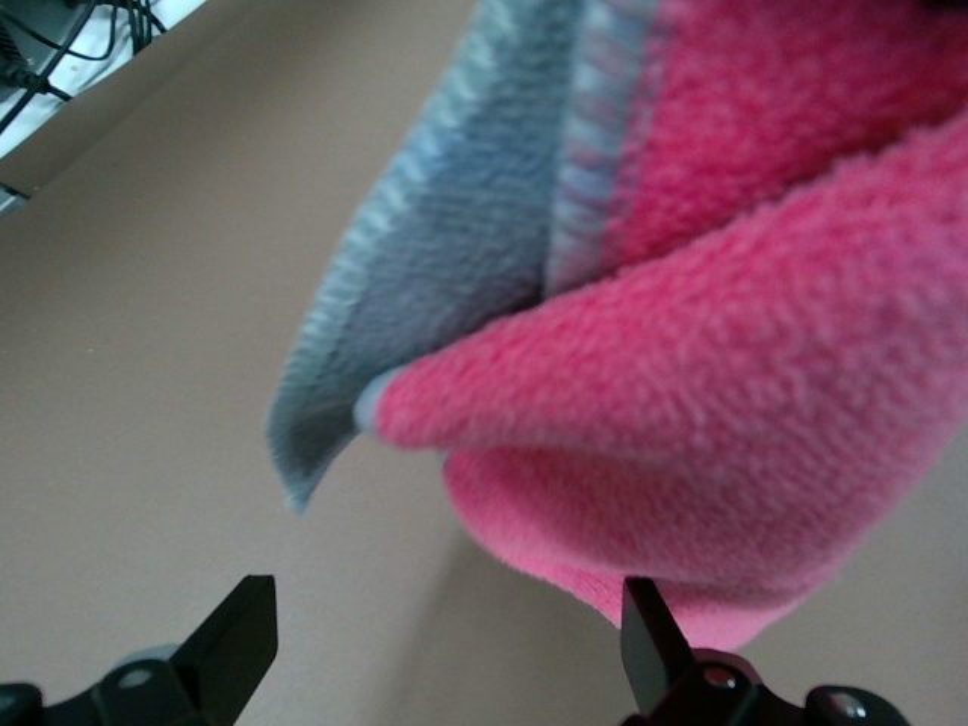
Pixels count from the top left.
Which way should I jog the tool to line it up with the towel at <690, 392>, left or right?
right

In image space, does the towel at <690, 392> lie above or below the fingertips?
above

